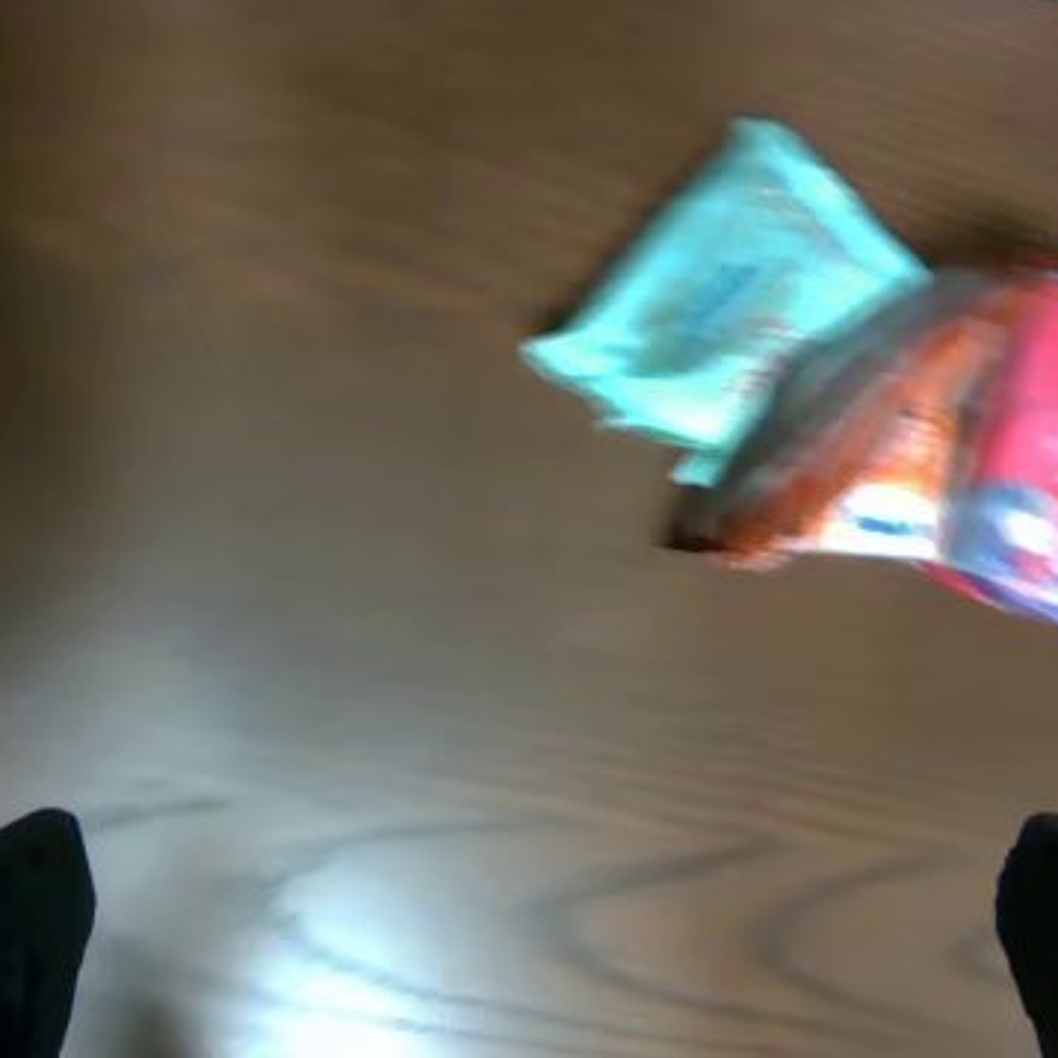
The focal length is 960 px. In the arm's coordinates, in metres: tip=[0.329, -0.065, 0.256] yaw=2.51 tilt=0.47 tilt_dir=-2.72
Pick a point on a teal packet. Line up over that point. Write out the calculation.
Teal packet: at (763, 261)
Where the gripper would land: (357, 584)
Gap right in the image ≈ 0.146 m
Gap up in the image ≈ 0.119 m
Image right, in the arm's axes = (cos(yaw), sin(yaw)) = (cos(2.51), sin(2.51)) = (-0.807, 0.590)
Image up, in the arm's axes = (-sin(yaw), cos(yaw)) = (-0.590, -0.807)
Move = gap right × image right + gap up × image up = 0.146 × (-0.807, 0.590) + 0.119 × (-0.590, -0.807) = (-0.188, -0.010) m
New position = tip + move = (0.329, -0.065) + (-0.188, -0.010) = (0.141, -0.075) m
Length of the move = √((-0.188)² + (-0.010)²) = 0.188 m
Lined up before moving (within 0.02 m)? 0.188 ≥ 0.02, so no
